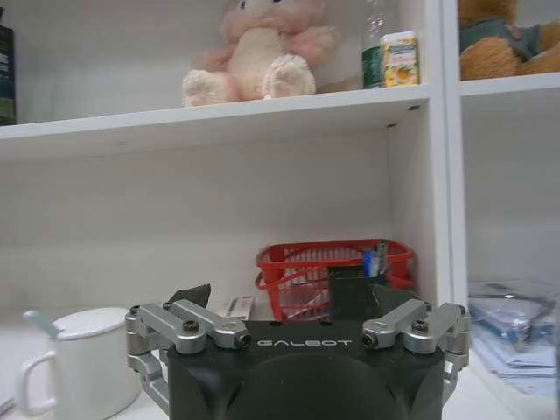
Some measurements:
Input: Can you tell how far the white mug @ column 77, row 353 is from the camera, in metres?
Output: 0.342
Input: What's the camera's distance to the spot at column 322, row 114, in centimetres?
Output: 47.9
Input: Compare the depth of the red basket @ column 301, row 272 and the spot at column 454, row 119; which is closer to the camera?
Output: spot at column 454, row 119
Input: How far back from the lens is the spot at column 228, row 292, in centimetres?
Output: 71.9
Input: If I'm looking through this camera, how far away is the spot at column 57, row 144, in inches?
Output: 22.2
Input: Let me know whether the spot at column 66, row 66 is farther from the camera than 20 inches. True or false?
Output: True
